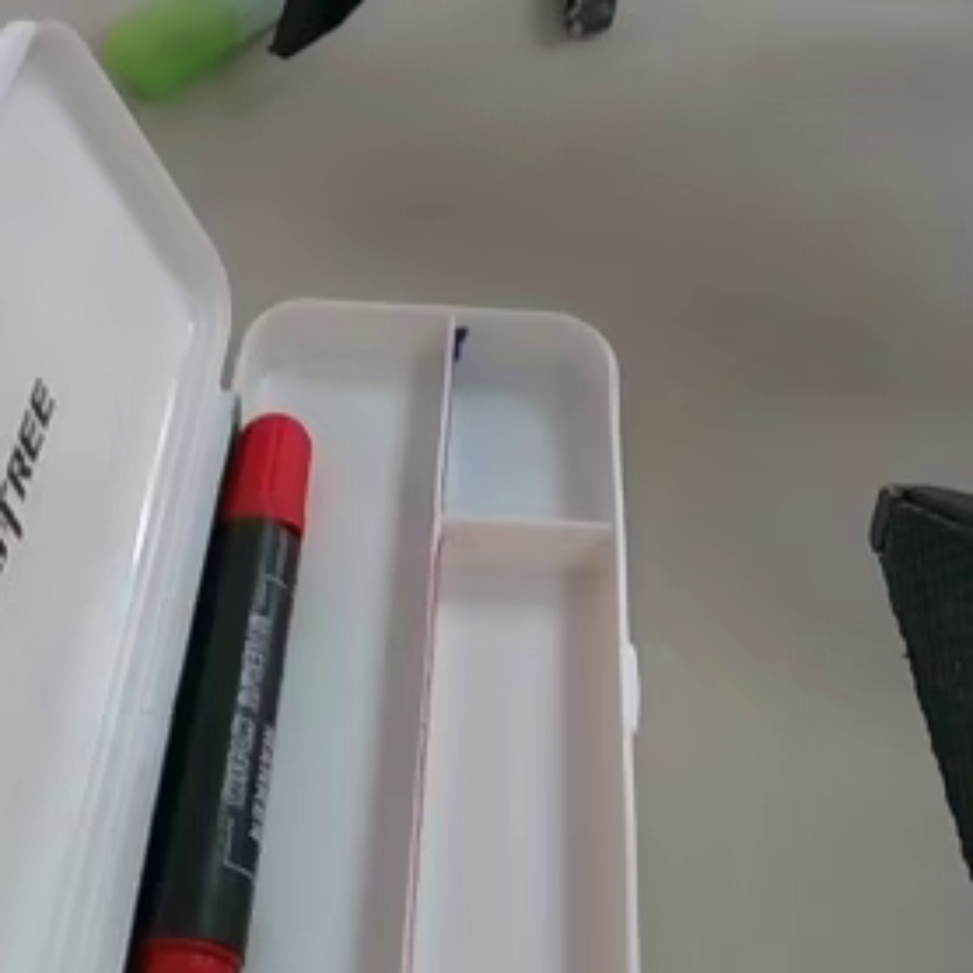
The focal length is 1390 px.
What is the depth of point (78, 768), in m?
0.232
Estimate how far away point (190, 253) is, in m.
0.294
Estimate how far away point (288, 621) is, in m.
0.275
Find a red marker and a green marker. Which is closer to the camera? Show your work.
Red marker: at (232, 677), depth ≈ 25.6 cm
Green marker: at (208, 15), depth ≈ 38.7 cm
Depths: 25.6 < 38.7
Answer: red marker
